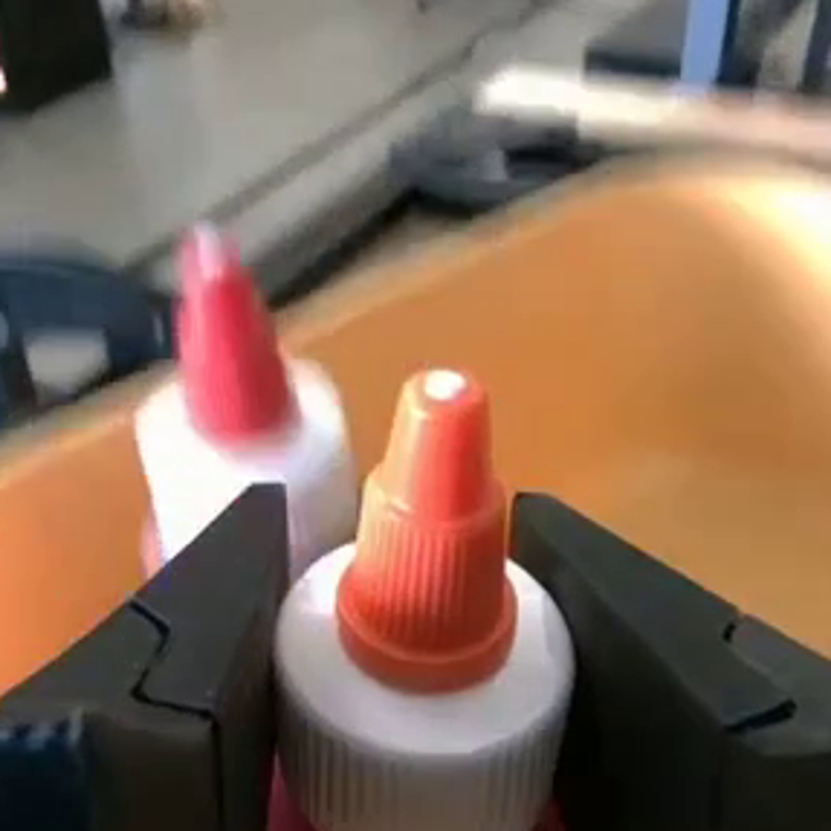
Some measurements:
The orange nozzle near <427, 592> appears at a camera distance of 7.3 cm.
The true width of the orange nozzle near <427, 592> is 1.1 cm.
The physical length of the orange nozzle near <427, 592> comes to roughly 2.6 cm.
